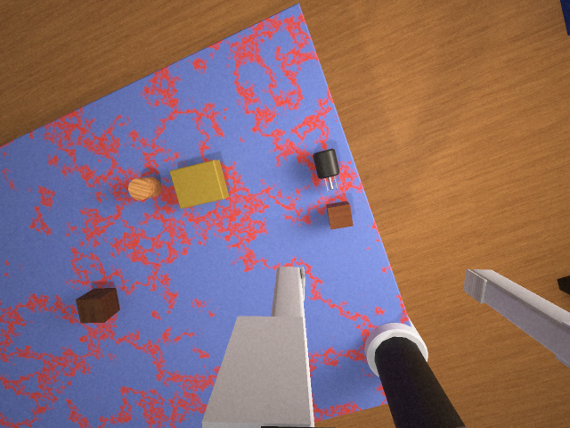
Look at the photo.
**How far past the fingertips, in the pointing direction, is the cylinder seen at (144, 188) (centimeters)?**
~26.1 centimeters.

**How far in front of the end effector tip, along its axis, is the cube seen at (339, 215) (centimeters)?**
~24.9 centimeters.

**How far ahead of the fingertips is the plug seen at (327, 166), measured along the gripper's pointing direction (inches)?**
~9.7 inches.

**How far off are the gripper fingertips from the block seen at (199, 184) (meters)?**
~0.315 meters.

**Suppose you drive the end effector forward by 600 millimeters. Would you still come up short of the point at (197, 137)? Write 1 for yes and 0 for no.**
0

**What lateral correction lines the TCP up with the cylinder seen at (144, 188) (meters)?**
0.250 meters to the left.

